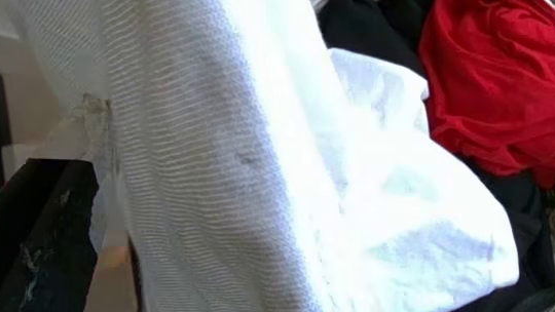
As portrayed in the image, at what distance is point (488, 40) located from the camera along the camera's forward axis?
570mm

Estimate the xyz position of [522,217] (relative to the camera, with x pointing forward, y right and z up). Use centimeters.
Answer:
(58.6, 22.3, -5.6)

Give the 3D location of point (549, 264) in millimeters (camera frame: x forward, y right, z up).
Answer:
(607, 257, -103)

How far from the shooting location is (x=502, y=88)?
55.3cm

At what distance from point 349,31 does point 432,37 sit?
8.2 centimetres

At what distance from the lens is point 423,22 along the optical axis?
24.00 inches

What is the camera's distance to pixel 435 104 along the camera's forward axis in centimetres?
56.7

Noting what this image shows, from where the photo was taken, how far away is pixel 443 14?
594 mm

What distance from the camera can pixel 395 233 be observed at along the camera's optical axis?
0.541 metres

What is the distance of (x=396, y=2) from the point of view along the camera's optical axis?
24.13 inches

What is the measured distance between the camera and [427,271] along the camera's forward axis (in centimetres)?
55.2

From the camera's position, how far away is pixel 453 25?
590mm

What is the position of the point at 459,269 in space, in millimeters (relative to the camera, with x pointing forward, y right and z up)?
(554, 156, -97)
